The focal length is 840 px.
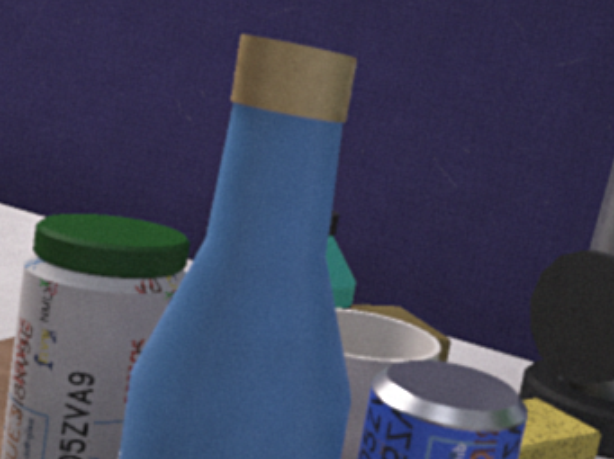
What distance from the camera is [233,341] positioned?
0.213 meters

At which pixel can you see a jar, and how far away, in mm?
(81,353), 386 mm

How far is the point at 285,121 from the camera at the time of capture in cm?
21.1

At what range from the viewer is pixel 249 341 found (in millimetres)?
213

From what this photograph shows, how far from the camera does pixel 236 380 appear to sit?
0.692 ft

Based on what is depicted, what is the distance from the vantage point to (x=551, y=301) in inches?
23.71
